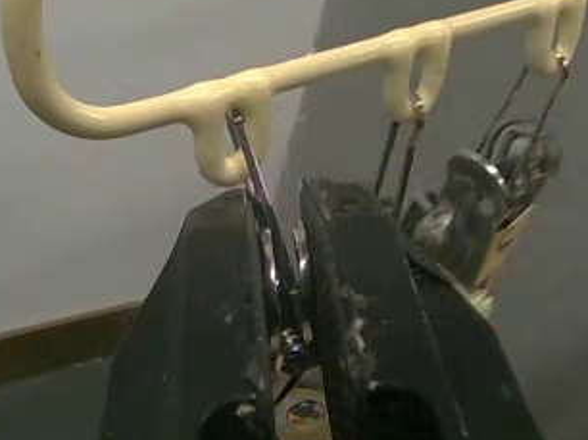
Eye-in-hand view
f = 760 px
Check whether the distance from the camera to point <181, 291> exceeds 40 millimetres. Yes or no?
Yes
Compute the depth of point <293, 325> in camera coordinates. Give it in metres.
0.089 metres
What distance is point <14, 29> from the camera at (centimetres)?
8.5 centimetres
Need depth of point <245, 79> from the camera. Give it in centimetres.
11.1 centimetres
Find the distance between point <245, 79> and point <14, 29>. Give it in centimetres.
3.6 centimetres
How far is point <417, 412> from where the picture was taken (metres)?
0.065 metres
